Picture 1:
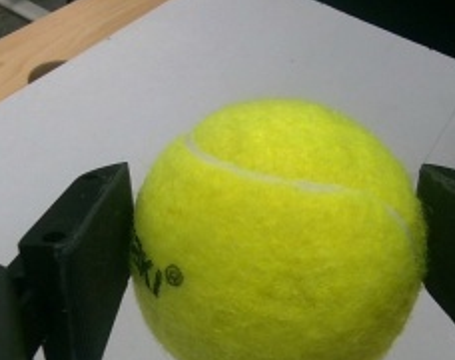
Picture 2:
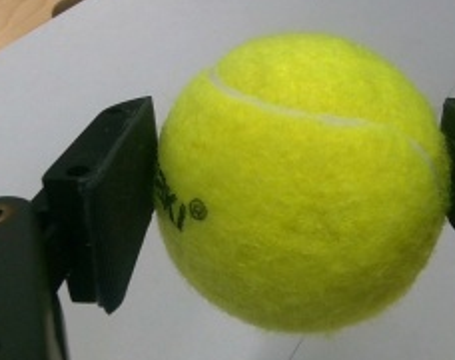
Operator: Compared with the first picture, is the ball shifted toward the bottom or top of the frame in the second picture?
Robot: top
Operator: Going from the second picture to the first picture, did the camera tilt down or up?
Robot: up
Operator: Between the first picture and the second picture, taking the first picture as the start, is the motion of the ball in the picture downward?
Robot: no
